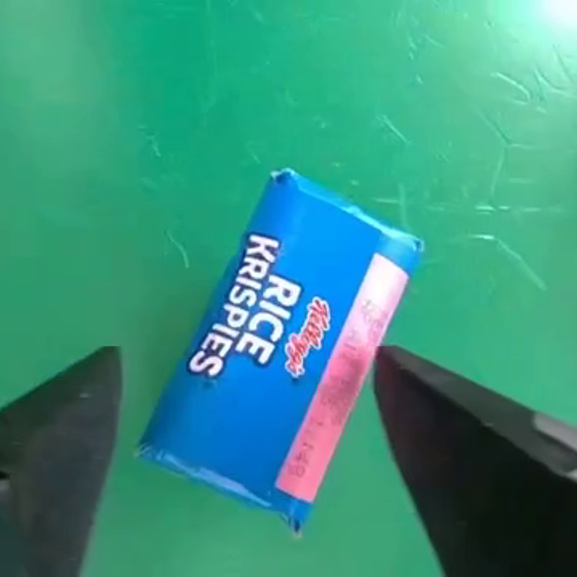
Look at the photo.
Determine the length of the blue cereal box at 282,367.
Measured end to end, the blue cereal box at 282,367 is approximately 0.07 m.

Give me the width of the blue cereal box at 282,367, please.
The true width of the blue cereal box at 282,367 is 0.04 m.

